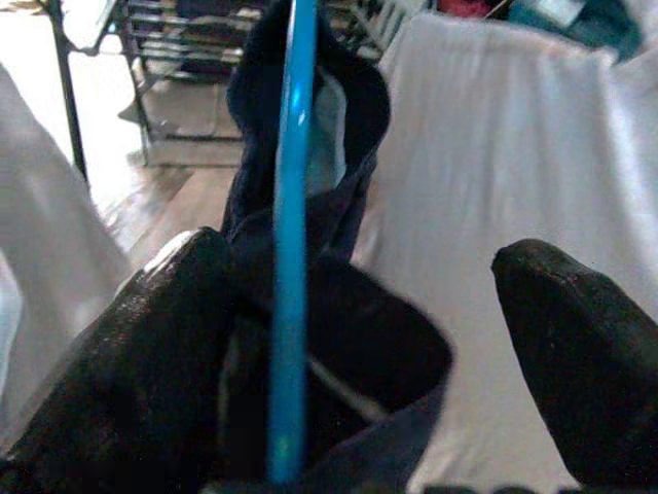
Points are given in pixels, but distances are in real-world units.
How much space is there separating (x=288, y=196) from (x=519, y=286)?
58mm

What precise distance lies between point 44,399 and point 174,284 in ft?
0.08

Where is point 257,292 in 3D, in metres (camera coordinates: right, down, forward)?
(-0.016, 0.012, 0.098)

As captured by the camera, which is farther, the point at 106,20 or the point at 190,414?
the point at 106,20

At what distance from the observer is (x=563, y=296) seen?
7.4 cm

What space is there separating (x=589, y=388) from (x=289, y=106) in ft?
0.28

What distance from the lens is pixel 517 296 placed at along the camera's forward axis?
0.09 meters

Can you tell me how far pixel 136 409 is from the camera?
60 mm

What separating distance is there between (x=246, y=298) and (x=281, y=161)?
0.04m

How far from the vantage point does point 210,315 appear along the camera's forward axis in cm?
8.7

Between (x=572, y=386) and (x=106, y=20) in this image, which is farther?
(x=106, y=20)

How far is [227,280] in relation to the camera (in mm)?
98

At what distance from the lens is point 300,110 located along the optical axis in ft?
0.35

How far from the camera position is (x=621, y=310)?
66 millimetres

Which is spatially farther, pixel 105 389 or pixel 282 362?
pixel 282 362

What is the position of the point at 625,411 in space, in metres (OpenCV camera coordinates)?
(0.043, 0.024, 0.060)

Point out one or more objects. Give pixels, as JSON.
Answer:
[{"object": "blue hanger", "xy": [291, 206]}, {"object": "dark garment", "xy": [340, 341]}]

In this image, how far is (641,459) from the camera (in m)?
0.06
